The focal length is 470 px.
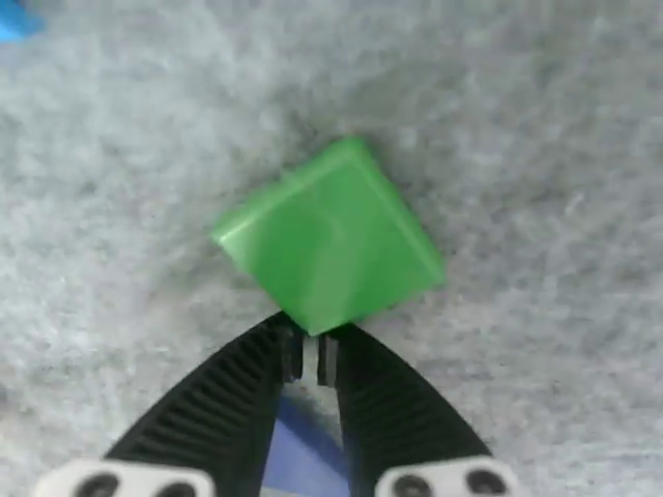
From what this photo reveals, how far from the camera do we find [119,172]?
0.100 metres

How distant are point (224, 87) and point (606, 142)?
0.070m

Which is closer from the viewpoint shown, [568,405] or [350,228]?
[350,228]

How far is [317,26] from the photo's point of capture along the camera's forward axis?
7.9 cm

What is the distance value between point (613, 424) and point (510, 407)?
0.093ft

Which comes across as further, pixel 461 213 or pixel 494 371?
pixel 494 371

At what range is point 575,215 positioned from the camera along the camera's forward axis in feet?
0.309

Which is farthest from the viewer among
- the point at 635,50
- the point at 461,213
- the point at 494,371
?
the point at 494,371

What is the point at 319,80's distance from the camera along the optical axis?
0.084 m

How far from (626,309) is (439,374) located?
0.150ft

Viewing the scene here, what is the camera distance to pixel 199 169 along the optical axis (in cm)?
9.7

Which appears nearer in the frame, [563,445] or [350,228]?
[350,228]

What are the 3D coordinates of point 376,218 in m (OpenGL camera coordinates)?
(0.010, 0.005, -0.094)

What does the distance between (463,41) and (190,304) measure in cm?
8.6

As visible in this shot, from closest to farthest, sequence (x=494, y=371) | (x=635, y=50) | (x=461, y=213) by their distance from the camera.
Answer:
(x=635, y=50) → (x=461, y=213) → (x=494, y=371)

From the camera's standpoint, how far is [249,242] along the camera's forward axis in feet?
0.322

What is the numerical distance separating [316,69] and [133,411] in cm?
11.9

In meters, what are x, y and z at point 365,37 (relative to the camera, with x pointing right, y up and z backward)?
(0.007, 0.034, -0.079)

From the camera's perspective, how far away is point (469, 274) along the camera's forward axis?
0.105m

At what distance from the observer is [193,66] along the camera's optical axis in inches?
3.35

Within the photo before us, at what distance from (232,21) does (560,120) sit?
0.196 ft

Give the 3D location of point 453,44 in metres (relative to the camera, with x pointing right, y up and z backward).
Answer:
(0.021, 0.033, -0.079)

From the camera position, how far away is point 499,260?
102mm
